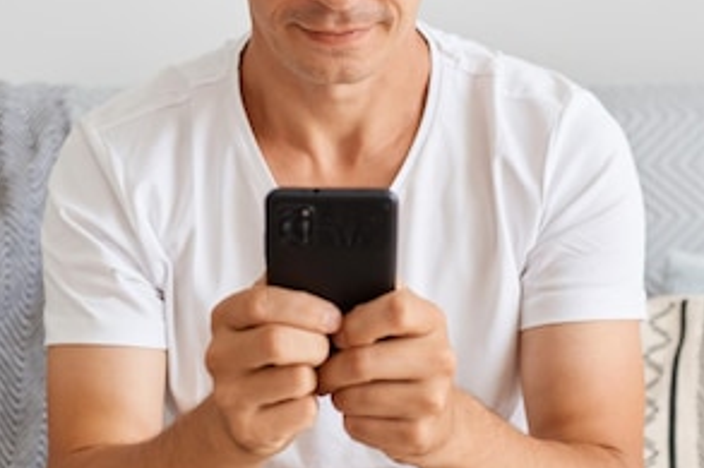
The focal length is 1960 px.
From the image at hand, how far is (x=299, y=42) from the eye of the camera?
1.35m

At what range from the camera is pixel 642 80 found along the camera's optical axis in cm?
229

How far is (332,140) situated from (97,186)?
180 millimetres

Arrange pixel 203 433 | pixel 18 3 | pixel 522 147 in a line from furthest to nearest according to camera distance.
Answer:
pixel 18 3, pixel 522 147, pixel 203 433

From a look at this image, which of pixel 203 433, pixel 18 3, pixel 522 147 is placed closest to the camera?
pixel 203 433

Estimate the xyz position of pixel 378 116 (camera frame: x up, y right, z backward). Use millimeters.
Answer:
(89, 20, -1476)

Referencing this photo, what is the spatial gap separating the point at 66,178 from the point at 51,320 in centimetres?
11

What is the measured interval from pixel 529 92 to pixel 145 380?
1.19 ft

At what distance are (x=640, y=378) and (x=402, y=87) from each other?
28cm

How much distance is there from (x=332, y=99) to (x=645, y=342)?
0.55 meters

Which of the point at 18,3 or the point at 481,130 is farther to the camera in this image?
the point at 18,3

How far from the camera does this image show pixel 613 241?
4.71ft

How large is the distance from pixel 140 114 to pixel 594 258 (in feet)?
1.18

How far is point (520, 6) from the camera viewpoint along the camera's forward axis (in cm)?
227

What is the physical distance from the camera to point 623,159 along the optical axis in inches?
58.2

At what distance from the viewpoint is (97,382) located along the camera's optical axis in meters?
1.41

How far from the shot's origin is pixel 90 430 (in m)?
1.40

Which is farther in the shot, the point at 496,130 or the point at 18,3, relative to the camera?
the point at 18,3

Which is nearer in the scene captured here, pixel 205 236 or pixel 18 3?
pixel 205 236

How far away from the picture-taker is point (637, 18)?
2258 mm

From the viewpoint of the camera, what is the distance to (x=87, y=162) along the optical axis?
58.2 inches

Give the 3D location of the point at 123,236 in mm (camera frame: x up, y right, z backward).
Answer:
(-2, -168, -1447)

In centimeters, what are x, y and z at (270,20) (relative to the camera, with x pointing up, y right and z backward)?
(15, -6, -136)
